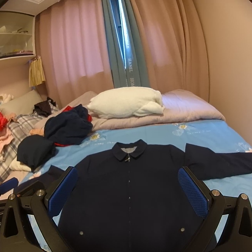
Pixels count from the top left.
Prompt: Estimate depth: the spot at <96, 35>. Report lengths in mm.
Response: 1137 millimetres

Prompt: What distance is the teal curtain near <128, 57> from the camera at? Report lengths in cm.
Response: 126.2 centimetres

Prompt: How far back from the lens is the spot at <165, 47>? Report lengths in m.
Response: 1.154 metres

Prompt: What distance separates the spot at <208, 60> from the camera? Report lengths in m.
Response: 1.117 metres

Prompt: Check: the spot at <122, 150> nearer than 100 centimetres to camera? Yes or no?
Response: Yes

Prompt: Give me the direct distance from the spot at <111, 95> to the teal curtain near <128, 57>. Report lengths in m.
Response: 0.739 metres

